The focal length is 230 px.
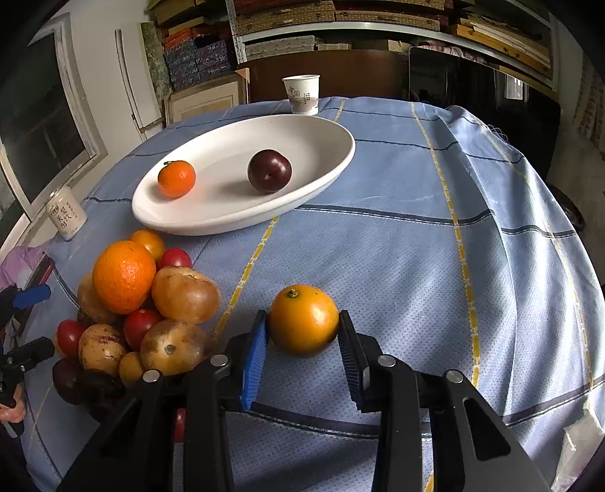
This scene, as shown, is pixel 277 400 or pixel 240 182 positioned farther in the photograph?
pixel 240 182

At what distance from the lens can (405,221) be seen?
0.184m

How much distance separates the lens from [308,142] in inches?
11.00

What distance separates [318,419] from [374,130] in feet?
1.246

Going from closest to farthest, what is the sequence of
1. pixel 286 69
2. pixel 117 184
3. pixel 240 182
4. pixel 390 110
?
pixel 240 182 → pixel 117 184 → pixel 390 110 → pixel 286 69

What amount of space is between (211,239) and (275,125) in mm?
219

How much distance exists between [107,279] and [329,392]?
0.140m

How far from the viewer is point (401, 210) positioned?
0.193 m

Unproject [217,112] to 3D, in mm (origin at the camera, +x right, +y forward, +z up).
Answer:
(-250, 541, 420)

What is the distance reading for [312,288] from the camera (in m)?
0.115

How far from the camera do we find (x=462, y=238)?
0.527 feet

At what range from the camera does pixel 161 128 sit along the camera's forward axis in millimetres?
1243

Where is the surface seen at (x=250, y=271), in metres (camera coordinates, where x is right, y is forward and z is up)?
(-0.040, 0.168, -0.010)

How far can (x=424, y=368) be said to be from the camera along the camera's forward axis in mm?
107

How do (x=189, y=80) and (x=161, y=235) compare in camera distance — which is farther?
(x=189, y=80)

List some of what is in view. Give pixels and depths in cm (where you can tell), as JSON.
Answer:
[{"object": "white oval plate", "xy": [212, 223], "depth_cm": 15.0}, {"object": "white drink can", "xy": [66, 214]}, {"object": "paper cup", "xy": [303, 94], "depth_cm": 36.6}, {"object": "tangerine", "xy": [176, 178], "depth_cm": 21.3}, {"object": "dark plum", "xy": [269, 170], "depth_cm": 19.0}]

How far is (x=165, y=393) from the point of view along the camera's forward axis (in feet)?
0.199

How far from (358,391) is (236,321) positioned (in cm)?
9.6
